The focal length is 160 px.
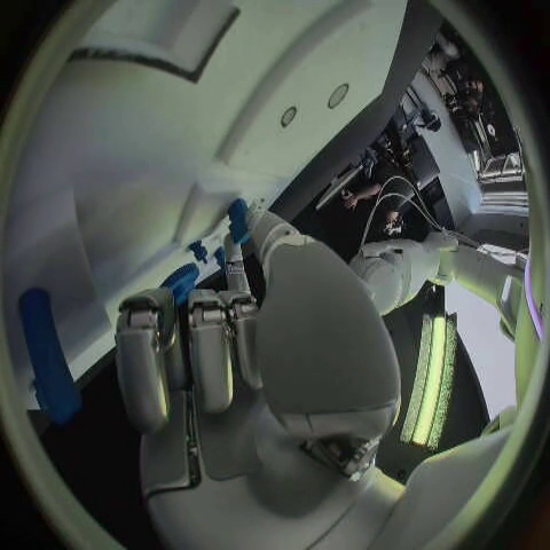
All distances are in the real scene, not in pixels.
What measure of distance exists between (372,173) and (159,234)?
155.0 cm

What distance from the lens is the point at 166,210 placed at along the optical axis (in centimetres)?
7.8

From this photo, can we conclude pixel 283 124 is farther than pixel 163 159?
Yes

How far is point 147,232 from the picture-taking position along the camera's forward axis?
7.6 centimetres

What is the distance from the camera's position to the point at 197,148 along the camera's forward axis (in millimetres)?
63

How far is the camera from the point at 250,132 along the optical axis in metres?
0.071

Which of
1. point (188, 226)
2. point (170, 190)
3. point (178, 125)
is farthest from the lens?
point (188, 226)

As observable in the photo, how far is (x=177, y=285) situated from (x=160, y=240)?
80mm

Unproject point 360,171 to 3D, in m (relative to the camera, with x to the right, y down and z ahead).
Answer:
(0.825, -0.764, 1.155)

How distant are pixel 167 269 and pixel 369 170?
1.482m

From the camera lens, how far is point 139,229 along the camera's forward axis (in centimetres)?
6.9

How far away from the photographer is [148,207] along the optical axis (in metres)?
0.065

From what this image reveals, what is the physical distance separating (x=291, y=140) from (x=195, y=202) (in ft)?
0.276

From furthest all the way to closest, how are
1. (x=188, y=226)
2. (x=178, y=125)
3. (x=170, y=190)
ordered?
(x=188, y=226)
(x=170, y=190)
(x=178, y=125)

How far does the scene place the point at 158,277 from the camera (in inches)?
5.31

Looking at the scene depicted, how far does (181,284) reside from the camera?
0.170 meters

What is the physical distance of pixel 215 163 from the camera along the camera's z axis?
0.263 ft

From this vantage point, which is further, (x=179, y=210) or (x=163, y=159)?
(x=179, y=210)

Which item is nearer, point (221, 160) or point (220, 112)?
point (220, 112)

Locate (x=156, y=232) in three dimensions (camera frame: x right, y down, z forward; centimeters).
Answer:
(-7.4, -2.3, 8.4)

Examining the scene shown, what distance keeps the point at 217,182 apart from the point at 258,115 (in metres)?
0.045

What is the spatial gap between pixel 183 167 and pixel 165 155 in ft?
0.046

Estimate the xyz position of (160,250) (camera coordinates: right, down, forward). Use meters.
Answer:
(-0.086, -0.016, 0.104)
